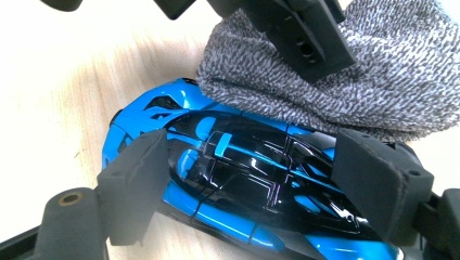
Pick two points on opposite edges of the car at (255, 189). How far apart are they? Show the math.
Physical size ≈ 5.0 cm
Opposite edges: (235, 241), (282, 123)
Size in the image = sqrt((282 - 235)^2 + (241 - 123)^2) = 127 px
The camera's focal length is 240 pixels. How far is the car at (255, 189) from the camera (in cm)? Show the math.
Distance = focal length * physical size / size in the image = 240 * 5.0 / 127 = 9.4 cm
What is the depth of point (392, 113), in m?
0.11
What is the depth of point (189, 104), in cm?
10.9
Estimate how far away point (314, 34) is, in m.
0.10
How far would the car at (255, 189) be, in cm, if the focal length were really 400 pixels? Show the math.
Distance = focal length * physical size / size in the image = 400 * 5.0 / 127 = 15.7 cm
